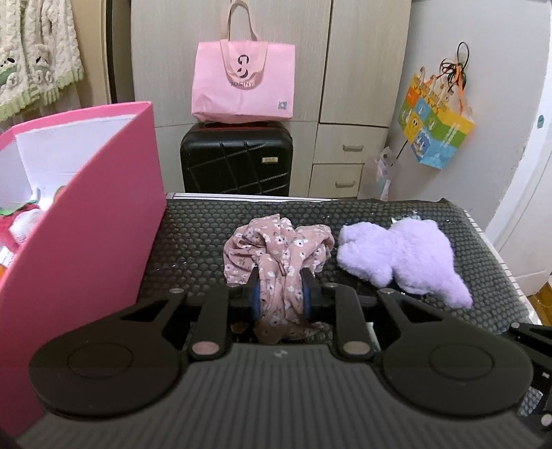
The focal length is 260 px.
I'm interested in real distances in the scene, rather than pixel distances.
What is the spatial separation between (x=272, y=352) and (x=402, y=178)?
3.553 feet

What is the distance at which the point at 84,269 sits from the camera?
0.10m

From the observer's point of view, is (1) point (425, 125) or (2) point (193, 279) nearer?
(2) point (193, 279)

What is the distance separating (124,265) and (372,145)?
1126 millimetres

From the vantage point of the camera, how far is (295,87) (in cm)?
86.5

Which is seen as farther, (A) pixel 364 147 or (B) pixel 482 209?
(A) pixel 364 147

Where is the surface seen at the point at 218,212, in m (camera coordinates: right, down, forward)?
(-0.061, -0.001, 0.253)

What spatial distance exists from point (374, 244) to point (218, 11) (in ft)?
2.85

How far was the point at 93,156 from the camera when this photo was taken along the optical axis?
0.348ft

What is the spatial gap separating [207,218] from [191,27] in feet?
2.55

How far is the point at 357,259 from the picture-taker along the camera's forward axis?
187 mm

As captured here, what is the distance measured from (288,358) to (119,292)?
0.441ft

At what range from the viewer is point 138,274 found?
172 millimetres

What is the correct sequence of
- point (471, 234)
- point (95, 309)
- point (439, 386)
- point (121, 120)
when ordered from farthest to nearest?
1. point (471, 234)
2. point (121, 120)
3. point (95, 309)
4. point (439, 386)

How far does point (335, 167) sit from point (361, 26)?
2.048 feet

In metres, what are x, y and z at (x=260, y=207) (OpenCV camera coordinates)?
(-0.019, -0.006, 0.263)

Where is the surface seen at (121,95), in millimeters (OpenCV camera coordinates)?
(-595, -443, 761)

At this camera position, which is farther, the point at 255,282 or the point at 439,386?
the point at 255,282

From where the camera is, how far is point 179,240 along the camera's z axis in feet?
0.72

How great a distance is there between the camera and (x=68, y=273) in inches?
3.29

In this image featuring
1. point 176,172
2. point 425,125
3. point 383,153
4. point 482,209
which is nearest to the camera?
point 482,209

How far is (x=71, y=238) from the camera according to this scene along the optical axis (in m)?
0.09

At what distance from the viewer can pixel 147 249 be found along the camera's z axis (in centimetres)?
19.5
